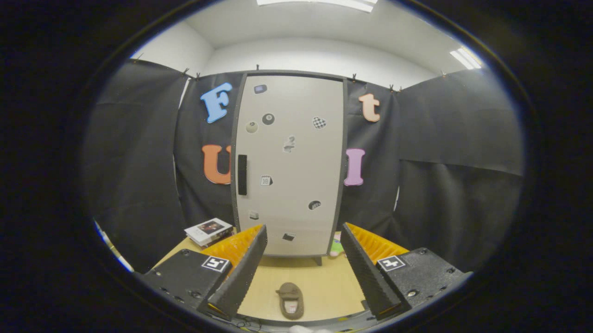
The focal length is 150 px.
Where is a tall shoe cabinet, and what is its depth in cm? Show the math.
Location: (289, 167)
Endpoints: (229, 160), (342, 170)
Size in pixels = √((342 - 229)² + (170 - 160)²) = 113 px
True size ≈ 36.1 cm
Distance from the camera = focal length · true size / size in pixels = 150 · 36.1 / 113 = 47.9 cm
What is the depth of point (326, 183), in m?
0.471
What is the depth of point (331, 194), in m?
0.476
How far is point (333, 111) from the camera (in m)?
0.444
